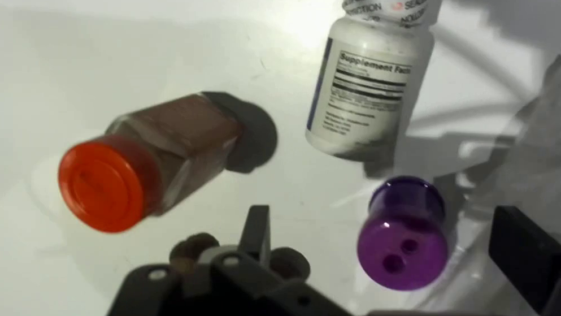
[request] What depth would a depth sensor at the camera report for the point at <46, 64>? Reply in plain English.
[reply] It's roughly 306 millimeters from the lens.
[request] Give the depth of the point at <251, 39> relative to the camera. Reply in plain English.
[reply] About 252 millimeters from the camera.
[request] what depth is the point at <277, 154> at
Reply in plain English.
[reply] It's about 270 millimeters away.
